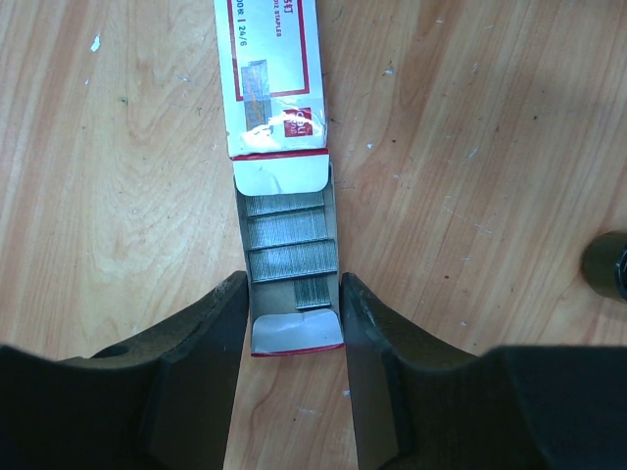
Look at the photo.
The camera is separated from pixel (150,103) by 15.6 centimeters.
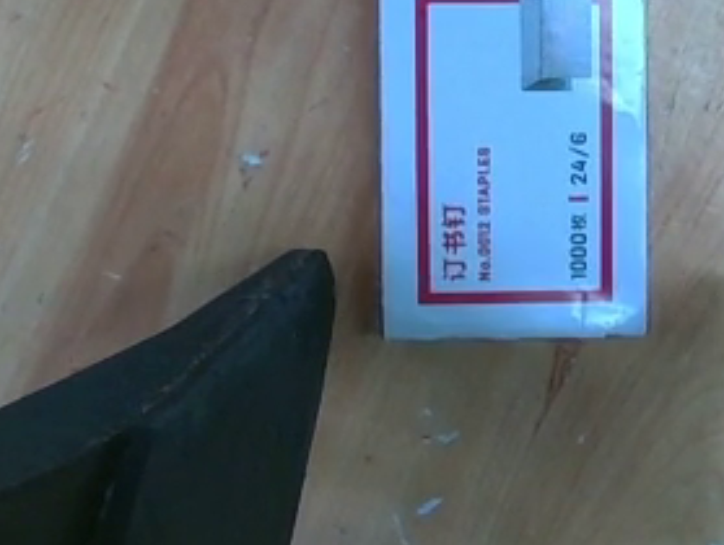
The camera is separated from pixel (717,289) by 15.1 centimeters.
